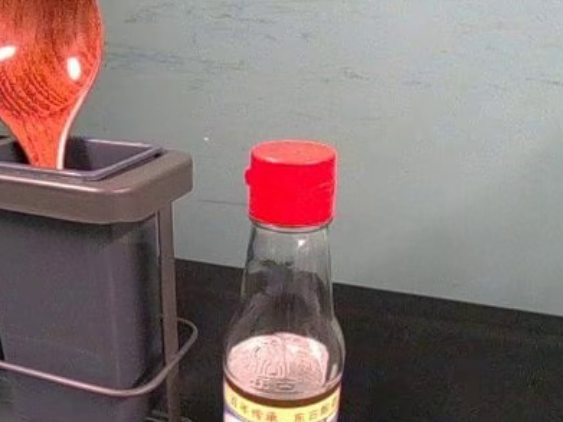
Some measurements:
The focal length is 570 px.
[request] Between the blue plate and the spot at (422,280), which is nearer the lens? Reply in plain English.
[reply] The camera can't see the blue plate from here.
